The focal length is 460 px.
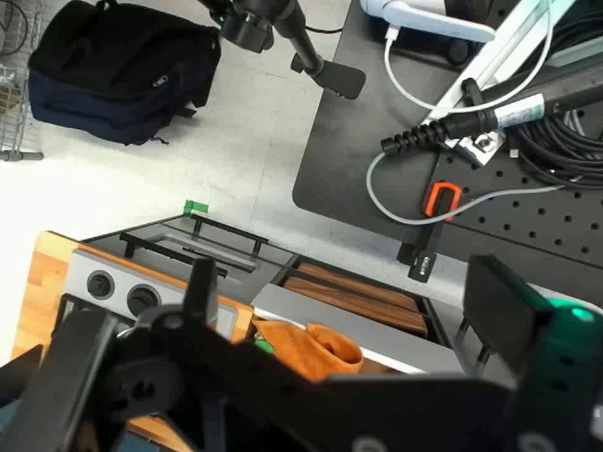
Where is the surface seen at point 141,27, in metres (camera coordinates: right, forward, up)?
(-0.396, 1.112, 0.489)

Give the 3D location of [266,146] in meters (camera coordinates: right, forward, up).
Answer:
(-0.109, 1.400, 0.242)

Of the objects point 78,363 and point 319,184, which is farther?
point 319,184

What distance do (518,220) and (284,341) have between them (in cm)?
37.9

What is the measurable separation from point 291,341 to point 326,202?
27.1 cm

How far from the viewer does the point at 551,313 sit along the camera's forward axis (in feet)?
0.387

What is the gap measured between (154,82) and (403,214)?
826 mm

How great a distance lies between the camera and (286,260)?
1.274 m

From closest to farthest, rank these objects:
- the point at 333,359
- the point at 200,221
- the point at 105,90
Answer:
the point at 333,359 < the point at 105,90 < the point at 200,221

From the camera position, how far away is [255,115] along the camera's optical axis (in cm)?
139.3

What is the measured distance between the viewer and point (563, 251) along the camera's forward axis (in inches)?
20.55

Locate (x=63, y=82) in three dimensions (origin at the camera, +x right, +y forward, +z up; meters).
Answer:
(-0.569, 1.067, 0.344)

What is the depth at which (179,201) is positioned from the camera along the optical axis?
57.53 inches

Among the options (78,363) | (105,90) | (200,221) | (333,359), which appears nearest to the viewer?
(78,363)

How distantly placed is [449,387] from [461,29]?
43.7 cm

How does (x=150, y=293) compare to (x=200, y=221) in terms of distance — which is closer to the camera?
(x=150, y=293)

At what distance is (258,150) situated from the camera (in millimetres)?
1404

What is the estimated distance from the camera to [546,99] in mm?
439

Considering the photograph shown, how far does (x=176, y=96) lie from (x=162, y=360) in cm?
120.5

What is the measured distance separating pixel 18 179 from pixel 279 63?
0.989 meters

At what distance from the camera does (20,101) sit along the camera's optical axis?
142.2 cm

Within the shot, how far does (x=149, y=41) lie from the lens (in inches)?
44.29

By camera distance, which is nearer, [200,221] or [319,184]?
[319,184]
